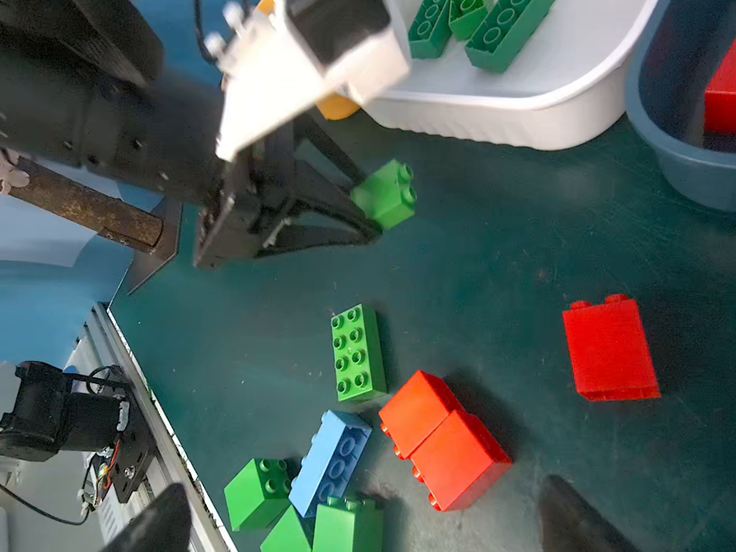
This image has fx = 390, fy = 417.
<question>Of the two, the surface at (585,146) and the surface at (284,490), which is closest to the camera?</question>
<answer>The surface at (585,146).</answer>
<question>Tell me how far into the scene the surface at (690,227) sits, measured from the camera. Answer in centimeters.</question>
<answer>21.1 centimetres.</answer>
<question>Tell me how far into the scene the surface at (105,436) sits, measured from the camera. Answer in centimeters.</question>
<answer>46.3 centimetres.</answer>
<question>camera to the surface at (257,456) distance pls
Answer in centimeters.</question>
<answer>34.2 centimetres.</answer>
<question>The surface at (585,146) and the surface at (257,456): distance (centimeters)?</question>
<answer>33.8 centimetres.</answer>
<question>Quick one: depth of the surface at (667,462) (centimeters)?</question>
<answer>18.6 centimetres.</answer>
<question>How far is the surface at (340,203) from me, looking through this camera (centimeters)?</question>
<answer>23.2 centimetres.</answer>
